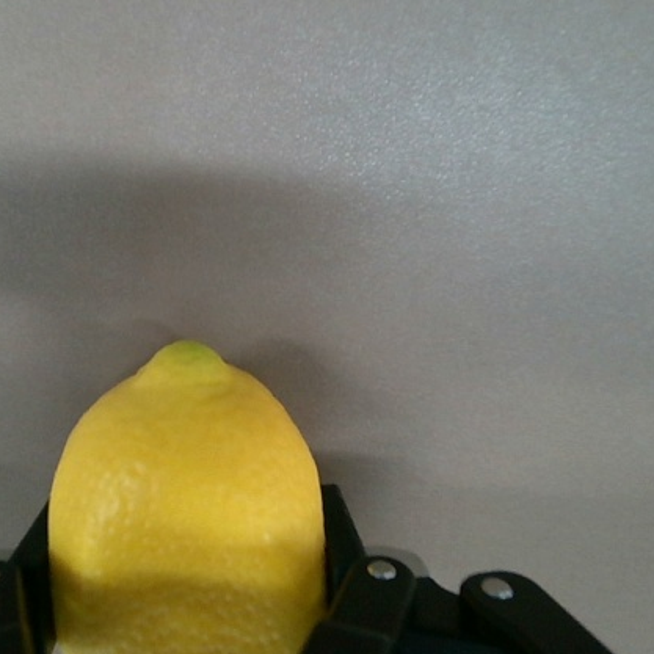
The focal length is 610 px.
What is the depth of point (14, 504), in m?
0.175
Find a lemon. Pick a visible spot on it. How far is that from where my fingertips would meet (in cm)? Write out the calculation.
Where the fingertips would meet: at (197, 512), depth ≈ 16.4 cm
Lemon: at (187, 527), depth ≈ 10.8 cm
Ahead = object depth − fingertip depth = 10.8 − 16.4 = -5.6 cm
Right of the fingertips ≈ 0.2 cm
Down from the fingertips ≈ -1.7 cm
Straight-line distance = √(ahead² + right² + down²) = √((-5.6)² + 0.2² + (-1.7)²) = 5.9 cm
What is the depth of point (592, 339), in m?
0.155
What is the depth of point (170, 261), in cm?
15.8
